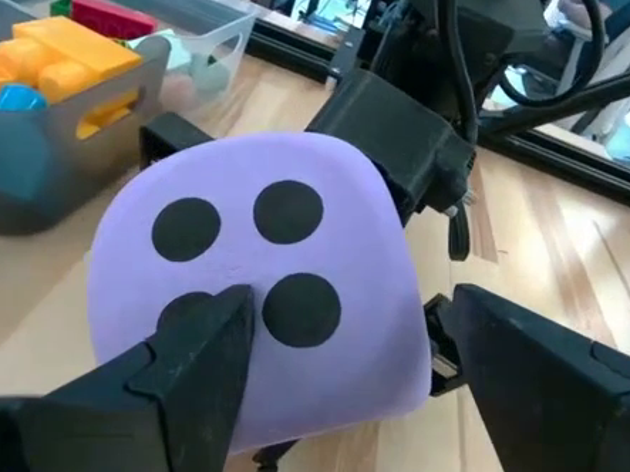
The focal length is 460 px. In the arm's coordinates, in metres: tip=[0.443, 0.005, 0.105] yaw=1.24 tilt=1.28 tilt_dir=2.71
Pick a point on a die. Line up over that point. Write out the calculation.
Die: pixel (272, 279)
Spot straight below the gripper: (359, 306)
Error right in the image: about -0.022 m
Error up in the image: about 0.004 m
Image right, in the arm's axes = (cos(yaw), sin(yaw)) = (cos(1.24), sin(1.24)) = (0.325, 0.946)
Image up, in the arm's axes = (-sin(yaw), cos(yaw)) = (-0.946, 0.325)
Move = error right * image right + error up * image up = -0.022 * (0.325, 0.946) + 0.004 * (-0.946, 0.325) = (-0.011, -0.020) m
Target = tip + move = (0.443, 0.005) + (-0.011, -0.020) = (0.432, -0.015) m
Length of the move = sqrt((-0.011)^2 + (-0.020)^2) = 0.023 m
Already lined up (within 0.02 m)? 0.023 >= 0.02, so no
